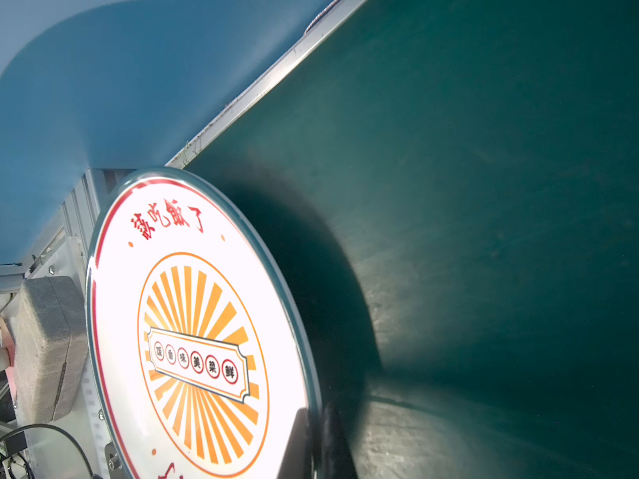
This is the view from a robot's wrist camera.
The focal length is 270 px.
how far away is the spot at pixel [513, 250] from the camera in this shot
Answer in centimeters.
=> Approx. 7.9 centimeters
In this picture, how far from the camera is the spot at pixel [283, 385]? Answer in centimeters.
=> Approx. 11.0 centimeters
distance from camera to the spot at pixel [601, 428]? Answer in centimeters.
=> Approx. 6.8 centimeters
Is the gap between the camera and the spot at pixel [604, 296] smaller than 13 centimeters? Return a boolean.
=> True
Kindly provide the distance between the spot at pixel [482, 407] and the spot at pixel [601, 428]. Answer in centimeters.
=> Approx. 2.7 centimeters
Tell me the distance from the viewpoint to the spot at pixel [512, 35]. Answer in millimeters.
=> Approx. 79 millimeters
